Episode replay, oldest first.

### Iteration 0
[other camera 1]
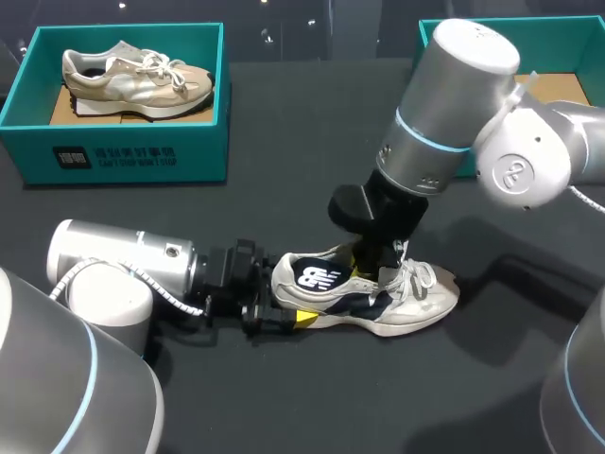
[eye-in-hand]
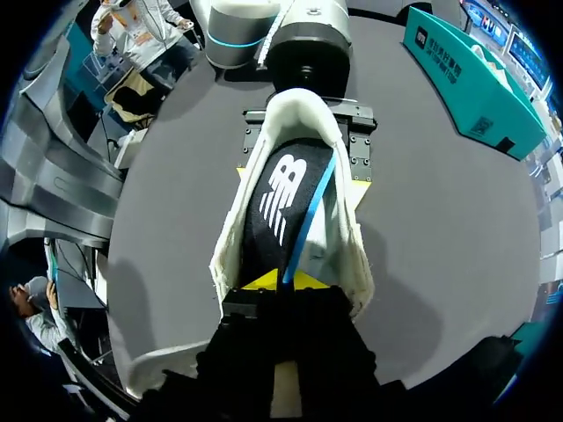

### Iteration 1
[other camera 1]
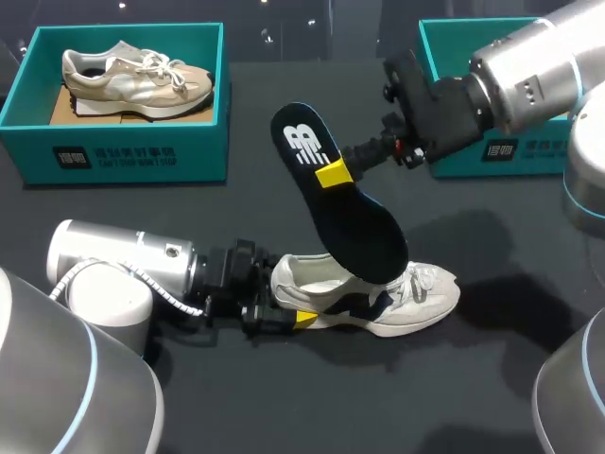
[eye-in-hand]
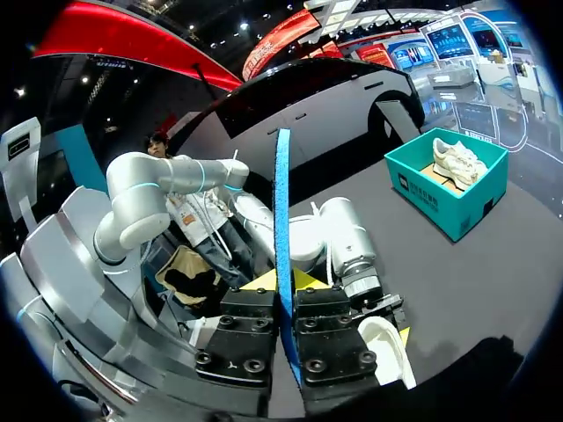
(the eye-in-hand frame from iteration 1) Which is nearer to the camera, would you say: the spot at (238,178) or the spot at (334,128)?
The spot at (238,178), it seems.

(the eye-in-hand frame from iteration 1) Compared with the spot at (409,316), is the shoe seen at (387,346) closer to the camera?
yes

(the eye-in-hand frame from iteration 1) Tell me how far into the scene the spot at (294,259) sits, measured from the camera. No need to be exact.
Somewhere near 15 inches.

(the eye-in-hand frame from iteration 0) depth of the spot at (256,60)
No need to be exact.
Somewhere near 13 inches.

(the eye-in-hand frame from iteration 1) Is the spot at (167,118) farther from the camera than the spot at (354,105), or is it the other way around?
The spot at (167,118), it's more distant.

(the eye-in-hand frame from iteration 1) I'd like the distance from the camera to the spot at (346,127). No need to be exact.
Maybe 92 inches.

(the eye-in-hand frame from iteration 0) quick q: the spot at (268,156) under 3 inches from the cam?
no

